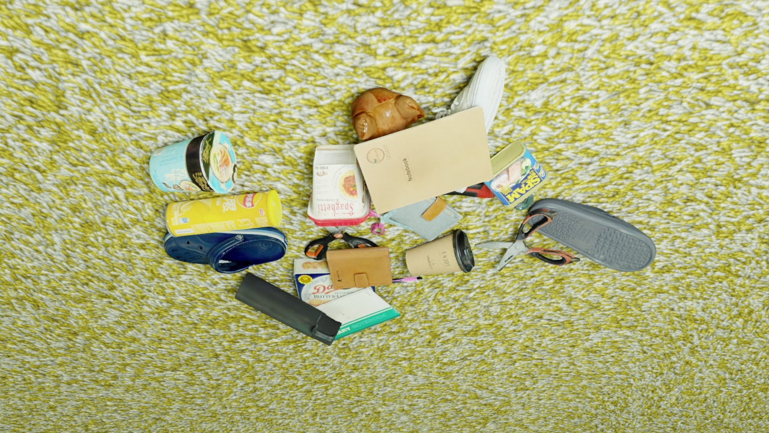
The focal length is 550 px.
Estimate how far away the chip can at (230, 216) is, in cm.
107.6
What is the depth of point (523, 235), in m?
1.147
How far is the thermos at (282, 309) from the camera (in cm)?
124.4
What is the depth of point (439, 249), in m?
1.129
